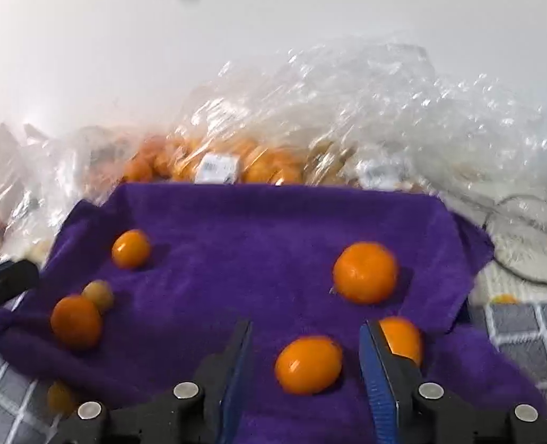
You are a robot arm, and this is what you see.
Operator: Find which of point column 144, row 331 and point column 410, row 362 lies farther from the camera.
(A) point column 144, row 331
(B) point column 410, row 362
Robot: A
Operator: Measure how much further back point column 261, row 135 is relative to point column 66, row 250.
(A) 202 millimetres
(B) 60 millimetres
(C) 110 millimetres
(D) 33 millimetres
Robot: C
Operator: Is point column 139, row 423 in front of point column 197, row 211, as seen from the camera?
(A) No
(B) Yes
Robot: B
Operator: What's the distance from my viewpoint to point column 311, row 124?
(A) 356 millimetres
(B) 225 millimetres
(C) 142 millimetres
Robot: A
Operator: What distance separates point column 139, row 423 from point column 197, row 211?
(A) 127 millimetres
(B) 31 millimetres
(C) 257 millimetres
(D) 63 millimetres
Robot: C
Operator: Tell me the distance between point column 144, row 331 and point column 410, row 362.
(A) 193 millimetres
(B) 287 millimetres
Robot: A
